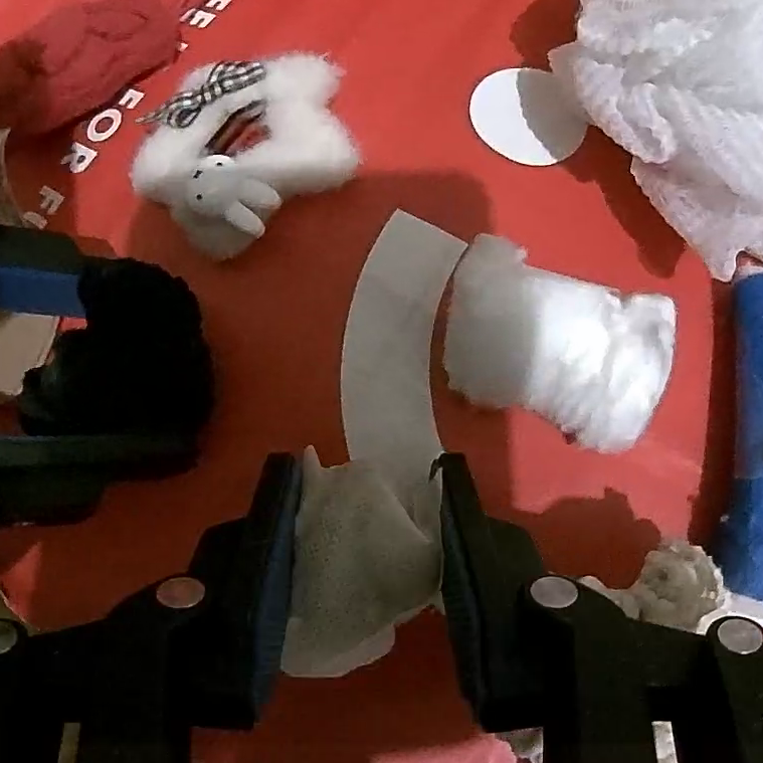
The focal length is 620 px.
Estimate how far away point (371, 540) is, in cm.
9.8
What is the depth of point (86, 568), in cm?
13.0
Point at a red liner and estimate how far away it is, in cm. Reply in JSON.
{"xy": [467, 158], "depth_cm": 15.0}
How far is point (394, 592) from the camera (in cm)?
9.5
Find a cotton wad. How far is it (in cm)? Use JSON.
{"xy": [568, 349], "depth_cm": 11.1}
